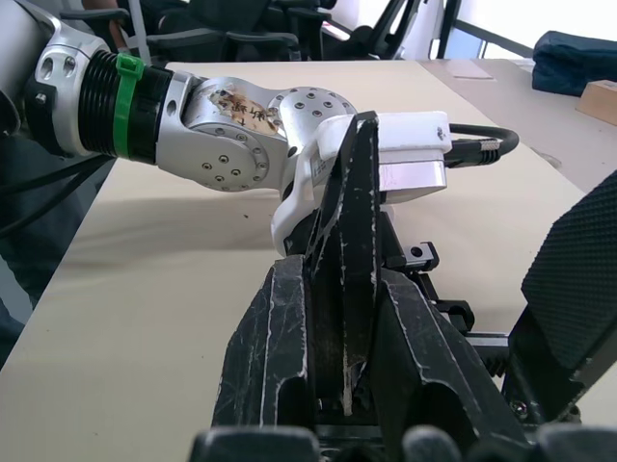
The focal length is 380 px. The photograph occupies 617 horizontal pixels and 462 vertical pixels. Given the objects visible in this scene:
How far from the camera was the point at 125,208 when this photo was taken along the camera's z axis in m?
0.28

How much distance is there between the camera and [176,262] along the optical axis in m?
0.24

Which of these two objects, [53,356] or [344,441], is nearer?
[344,441]

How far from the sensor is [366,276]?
7.3 cm

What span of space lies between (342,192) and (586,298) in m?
0.06

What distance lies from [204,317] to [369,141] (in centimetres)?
16.1

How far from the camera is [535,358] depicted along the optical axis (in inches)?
3.81

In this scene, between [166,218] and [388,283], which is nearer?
[388,283]

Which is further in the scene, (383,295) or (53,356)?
(53,356)

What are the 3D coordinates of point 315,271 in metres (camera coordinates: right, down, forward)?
(0.001, 0.008, 0.079)

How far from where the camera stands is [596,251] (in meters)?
0.08

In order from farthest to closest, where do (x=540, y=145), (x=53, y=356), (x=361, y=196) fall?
(x=540, y=145) → (x=53, y=356) → (x=361, y=196)

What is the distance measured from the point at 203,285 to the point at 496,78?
0.56 meters

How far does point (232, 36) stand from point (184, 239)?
1.18 meters

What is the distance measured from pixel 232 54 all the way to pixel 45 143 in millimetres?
1268

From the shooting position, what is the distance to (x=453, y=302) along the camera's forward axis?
0.13m

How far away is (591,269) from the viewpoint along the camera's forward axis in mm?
79

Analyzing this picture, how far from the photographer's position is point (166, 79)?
0.20 meters

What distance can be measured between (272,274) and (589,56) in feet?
1.99

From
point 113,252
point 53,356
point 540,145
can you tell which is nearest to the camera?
point 53,356

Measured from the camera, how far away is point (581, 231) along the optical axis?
0.267ft

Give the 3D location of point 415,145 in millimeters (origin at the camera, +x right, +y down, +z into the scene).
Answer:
(33, -28, 119)

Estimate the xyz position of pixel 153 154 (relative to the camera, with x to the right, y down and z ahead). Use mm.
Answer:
(-89, -45, 212)
